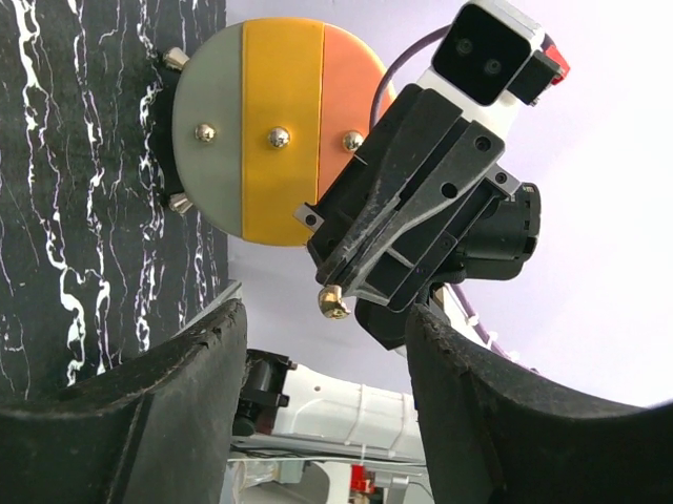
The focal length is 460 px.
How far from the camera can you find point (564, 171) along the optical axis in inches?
26.95

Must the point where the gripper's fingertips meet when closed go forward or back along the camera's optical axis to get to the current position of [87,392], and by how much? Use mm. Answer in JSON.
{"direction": "back", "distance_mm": 76}

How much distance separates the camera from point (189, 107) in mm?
466

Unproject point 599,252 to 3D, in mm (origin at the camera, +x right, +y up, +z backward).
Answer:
(410, -1, -707)

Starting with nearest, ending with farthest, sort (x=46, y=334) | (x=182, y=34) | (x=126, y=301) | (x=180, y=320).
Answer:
(x=46, y=334) < (x=126, y=301) < (x=182, y=34) < (x=180, y=320)

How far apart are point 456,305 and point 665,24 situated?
53.9 cm

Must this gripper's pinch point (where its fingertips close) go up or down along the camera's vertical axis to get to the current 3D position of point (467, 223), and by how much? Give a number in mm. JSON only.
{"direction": "up", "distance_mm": 35}

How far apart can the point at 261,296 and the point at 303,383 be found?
335mm

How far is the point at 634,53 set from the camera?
0.634 m

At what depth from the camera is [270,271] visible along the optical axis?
790 mm

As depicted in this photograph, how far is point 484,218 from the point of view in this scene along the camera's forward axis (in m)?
0.301

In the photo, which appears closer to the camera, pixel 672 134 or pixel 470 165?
pixel 470 165

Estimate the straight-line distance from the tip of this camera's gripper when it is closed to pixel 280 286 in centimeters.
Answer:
65.5

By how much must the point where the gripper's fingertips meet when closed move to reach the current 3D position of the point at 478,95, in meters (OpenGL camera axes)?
(0.081, 0.104, -0.097)

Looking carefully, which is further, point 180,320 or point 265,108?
point 180,320

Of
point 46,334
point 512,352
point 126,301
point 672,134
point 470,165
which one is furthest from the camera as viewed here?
point 512,352

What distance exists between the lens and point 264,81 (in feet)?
1.475

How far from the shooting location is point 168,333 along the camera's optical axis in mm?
544

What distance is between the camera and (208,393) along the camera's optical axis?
10.1cm

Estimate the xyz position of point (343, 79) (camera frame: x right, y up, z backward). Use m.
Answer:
(0.007, 0.170, -0.448)

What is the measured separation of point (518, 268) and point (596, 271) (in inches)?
18.56

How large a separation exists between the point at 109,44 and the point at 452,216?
0.340 metres

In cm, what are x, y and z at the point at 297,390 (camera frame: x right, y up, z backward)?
(-4.2, -14.8, -48.4)

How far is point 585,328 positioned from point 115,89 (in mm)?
744

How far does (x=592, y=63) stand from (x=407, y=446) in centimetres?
58.0

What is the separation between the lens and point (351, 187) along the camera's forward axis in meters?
0.235
